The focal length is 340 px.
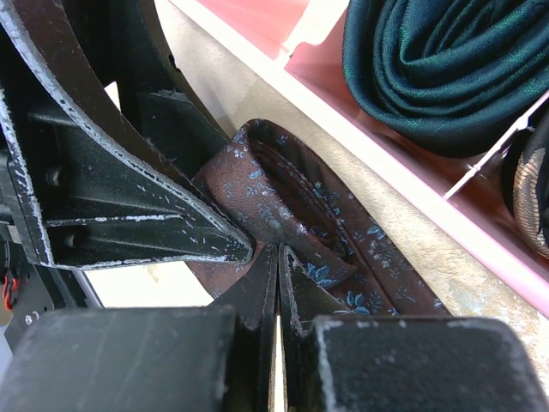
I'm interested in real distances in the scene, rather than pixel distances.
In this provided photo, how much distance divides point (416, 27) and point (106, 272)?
0.281 meters

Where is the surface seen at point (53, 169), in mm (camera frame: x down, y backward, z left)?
(-15, -117, 80)

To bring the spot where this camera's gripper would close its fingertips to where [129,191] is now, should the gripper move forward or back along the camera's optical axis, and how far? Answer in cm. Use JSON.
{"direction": "back", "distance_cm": 2.1}

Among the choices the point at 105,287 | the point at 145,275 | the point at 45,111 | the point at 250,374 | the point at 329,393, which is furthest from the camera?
the point at 105,287

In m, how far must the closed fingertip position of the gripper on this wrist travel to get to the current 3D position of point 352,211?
0.044

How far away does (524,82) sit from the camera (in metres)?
0.079

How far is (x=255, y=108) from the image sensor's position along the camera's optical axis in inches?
7.79

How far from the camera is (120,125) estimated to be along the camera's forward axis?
0.367 feet

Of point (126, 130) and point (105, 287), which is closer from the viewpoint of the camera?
point (126, 130)

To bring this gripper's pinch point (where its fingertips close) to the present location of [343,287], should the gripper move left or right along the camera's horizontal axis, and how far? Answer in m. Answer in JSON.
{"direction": "right", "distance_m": 0.031}

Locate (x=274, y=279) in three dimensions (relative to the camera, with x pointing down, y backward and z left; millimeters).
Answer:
(21, -103, 2)

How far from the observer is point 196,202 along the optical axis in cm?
13.2

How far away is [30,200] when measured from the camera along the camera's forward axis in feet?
0.367

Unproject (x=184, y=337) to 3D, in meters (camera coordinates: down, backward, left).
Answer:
(0.012, -0.032, 0.009)

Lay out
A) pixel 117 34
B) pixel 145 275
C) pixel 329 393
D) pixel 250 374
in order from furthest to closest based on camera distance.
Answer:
pixel 145 275 → pixel 117 34 → pixel 250 374 → pixel 329 393

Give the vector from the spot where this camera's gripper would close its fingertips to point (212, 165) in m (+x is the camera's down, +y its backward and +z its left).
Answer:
(-0.038, -0.002, 0.029)

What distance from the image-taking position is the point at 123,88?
157 millimetres

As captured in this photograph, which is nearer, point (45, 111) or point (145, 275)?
point (45, 111)

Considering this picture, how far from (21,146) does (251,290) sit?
82mm

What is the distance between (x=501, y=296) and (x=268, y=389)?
125mm

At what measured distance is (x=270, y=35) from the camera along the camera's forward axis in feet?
0.567

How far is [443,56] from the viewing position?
0.088 m

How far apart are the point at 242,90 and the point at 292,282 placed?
0.141 metres

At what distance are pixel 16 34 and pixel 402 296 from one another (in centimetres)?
16.4

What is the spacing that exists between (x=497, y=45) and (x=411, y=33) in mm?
21

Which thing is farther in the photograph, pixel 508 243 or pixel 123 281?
pixel 123 281

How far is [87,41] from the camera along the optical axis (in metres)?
0.129
